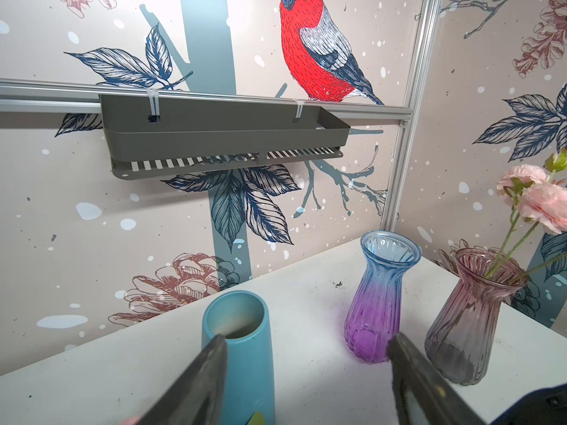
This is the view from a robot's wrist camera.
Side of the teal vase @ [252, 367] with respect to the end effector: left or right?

Left.

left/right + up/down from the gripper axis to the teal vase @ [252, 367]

5.8 cm left and 17.5 cm down.

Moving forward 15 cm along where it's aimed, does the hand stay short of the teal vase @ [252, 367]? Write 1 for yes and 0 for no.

0

